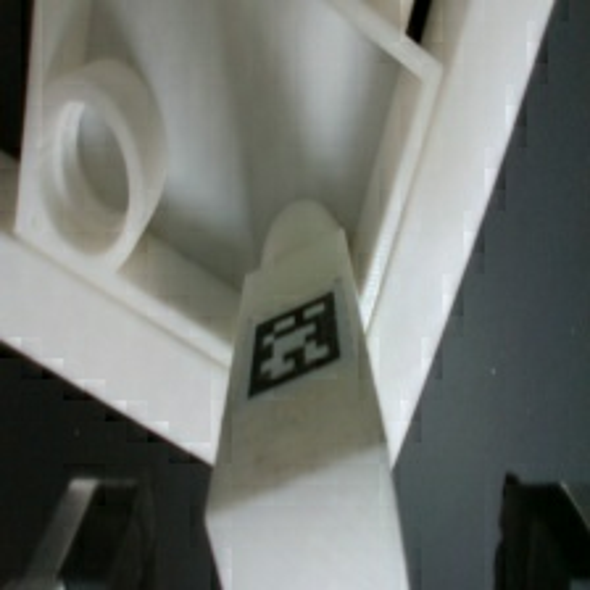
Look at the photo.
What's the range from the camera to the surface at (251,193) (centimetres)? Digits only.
15.0
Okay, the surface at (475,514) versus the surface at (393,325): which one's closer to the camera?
surface at (393,325)
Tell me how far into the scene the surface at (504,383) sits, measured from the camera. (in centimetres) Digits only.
17.1
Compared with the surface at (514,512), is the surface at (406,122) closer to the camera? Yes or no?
No
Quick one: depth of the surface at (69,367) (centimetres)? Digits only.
13.5
